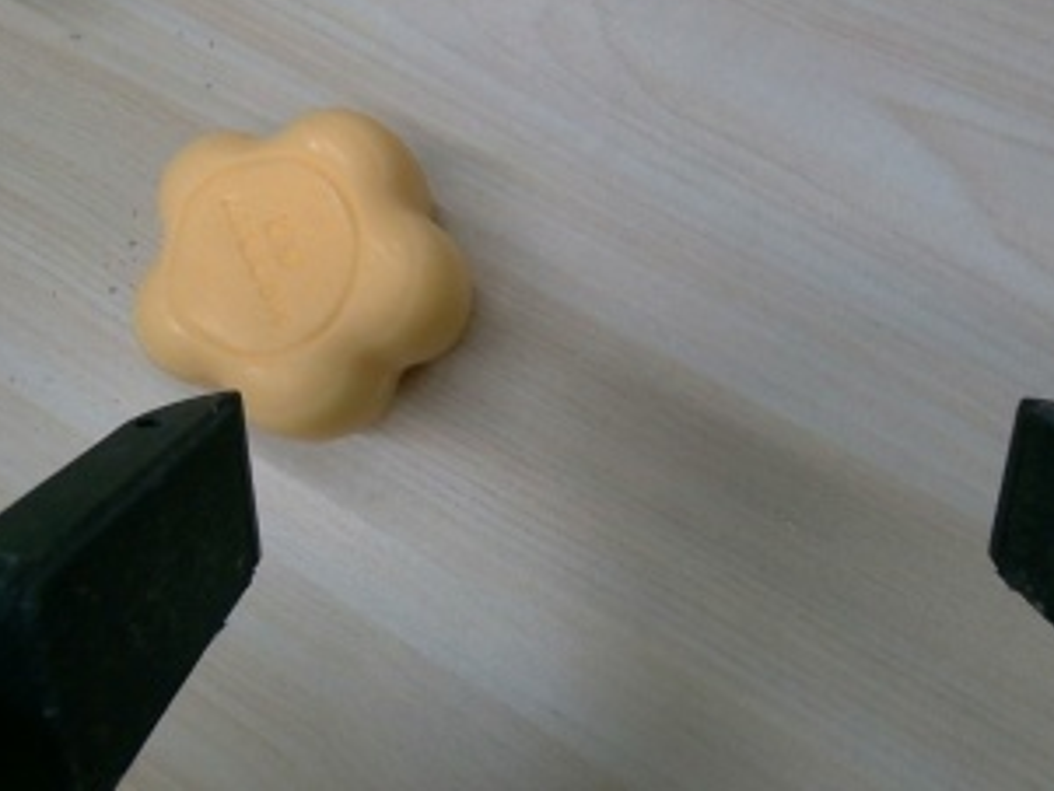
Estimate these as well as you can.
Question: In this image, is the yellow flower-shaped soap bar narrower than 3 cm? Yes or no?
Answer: no

